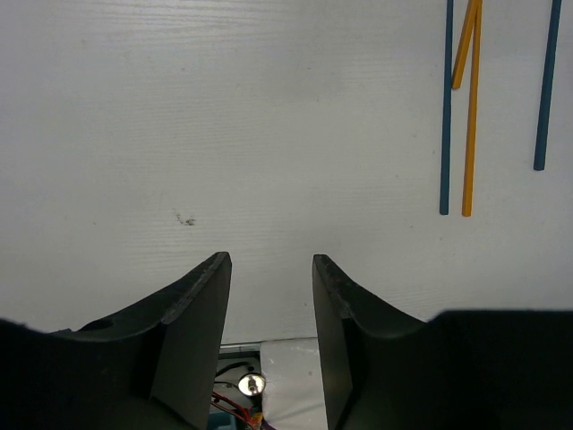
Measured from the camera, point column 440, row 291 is 36.9 cm away.
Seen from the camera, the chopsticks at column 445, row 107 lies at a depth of 30.7 cm.
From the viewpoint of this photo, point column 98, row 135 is 28.9 cm away.
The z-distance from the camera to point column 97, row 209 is 30.8 cm.
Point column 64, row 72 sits 27.1 cm from the camera.
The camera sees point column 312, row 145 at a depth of 30.8 cm.
